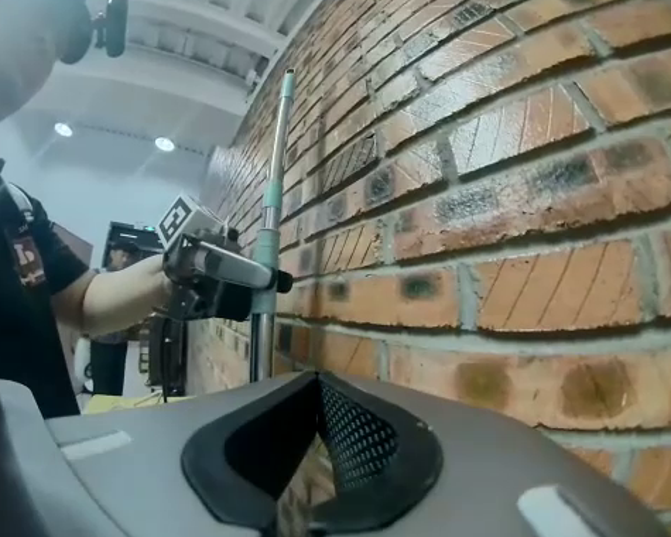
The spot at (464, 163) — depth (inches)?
6.2 in.

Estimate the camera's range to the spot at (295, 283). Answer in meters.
0.338 m.

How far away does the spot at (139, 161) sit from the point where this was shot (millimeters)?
3608 mm.

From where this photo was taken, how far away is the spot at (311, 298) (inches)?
11.8 in.

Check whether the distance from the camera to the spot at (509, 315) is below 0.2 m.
Yep.

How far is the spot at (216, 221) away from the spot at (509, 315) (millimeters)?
326 mm.

